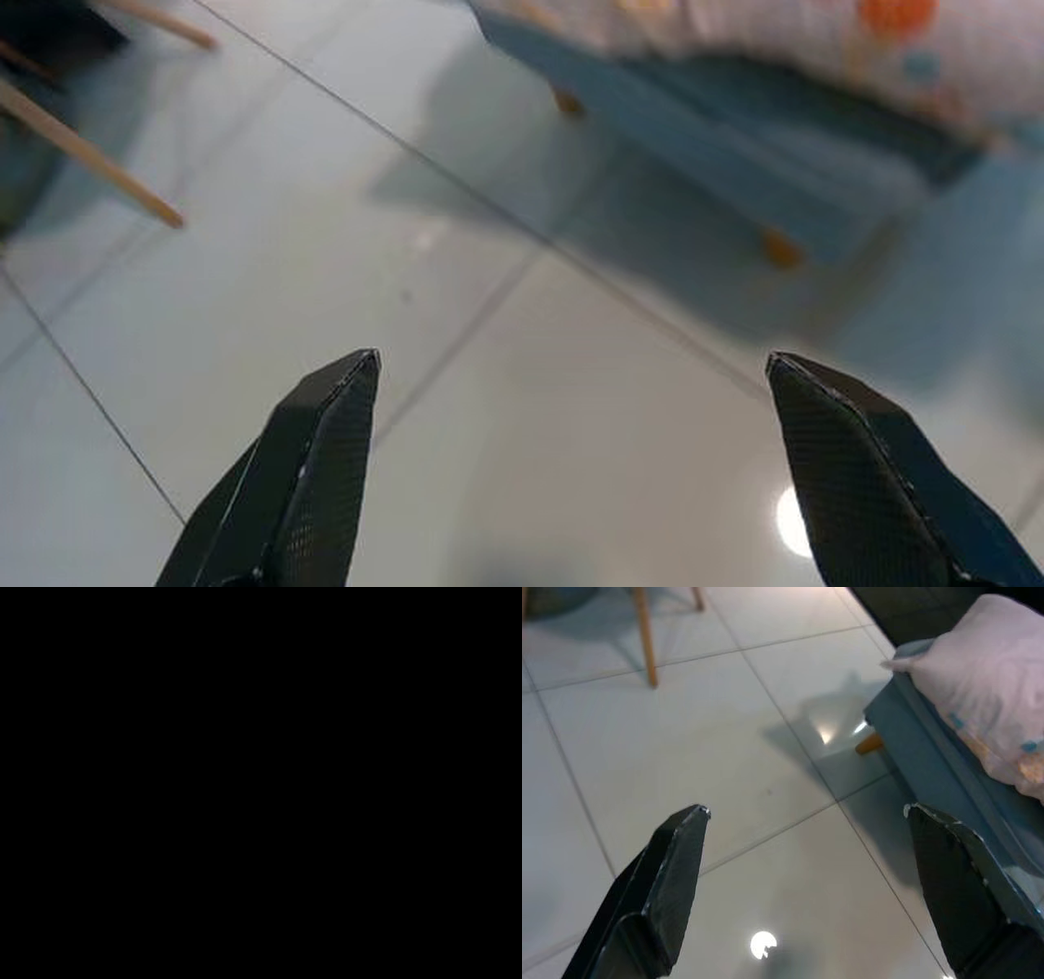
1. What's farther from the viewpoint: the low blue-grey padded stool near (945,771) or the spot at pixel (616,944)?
The low blue-grey padded stool near (945,771) is deeper.
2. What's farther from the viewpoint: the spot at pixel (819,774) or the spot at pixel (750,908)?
The spot at pixel (819,774) is deeper.
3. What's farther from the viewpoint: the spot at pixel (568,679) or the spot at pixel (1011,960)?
The spot at pixel (568,679) is deeper.
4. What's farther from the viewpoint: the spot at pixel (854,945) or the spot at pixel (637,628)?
The spot at pixel (637,628) is deeper.
